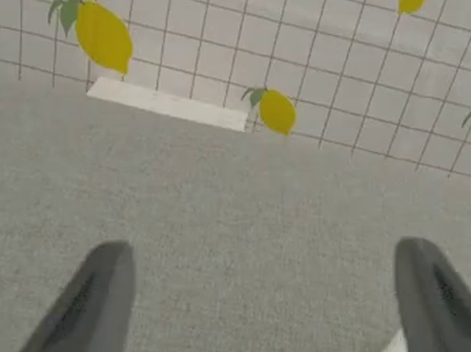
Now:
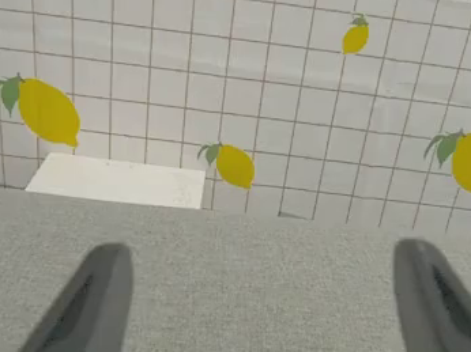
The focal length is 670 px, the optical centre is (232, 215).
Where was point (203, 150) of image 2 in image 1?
[248, 92]
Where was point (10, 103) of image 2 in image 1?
[67, 24]
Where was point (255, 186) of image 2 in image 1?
[293, 134]
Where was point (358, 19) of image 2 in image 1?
out of view
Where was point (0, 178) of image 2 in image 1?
[49, 97]
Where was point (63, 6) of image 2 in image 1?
out of view
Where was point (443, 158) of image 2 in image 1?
out of view
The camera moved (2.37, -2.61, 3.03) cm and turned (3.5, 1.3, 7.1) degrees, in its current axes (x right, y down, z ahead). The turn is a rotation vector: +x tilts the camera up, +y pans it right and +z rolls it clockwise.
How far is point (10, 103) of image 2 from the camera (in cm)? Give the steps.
In image 1: (67, 24)
Lens distortion: small
Without the rotation = (67, 24) rotated by (-3.5, -1.3, -7.1) degrees = (34, 89)
Disparity in x = 34 - 10 = 24 px
Pixels from centre = 34 - 232 = -198 px
Depth = (focal length · move right - pixels from centre · move ahead) / disparity = (670 · 2.37 - (-198) · 3.03) / 24 = (1587.9 - (-599.94)) / 24 = 2187.84 / 24 = 91.2 cm
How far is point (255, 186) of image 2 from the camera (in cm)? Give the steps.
In image 1: (293, 134)
Lens distortion: small
Without the rotation = (293, 134) rotated by (-3.5, -1.3, -7.1) degrees = (270, 169)
Disparity in y = 169 - 186 = -17 px
Pixels from centre = 169 - 215 = -46 px
Depth = (focal length · move down - pixels from centre · move ahead) / disparity = (670 · (-2.61) - (-46) · 3.03) / (-17) = (-1748.7 - (-139.38)) / (-17) = -1609.32 / (-17) = 94.7 cm
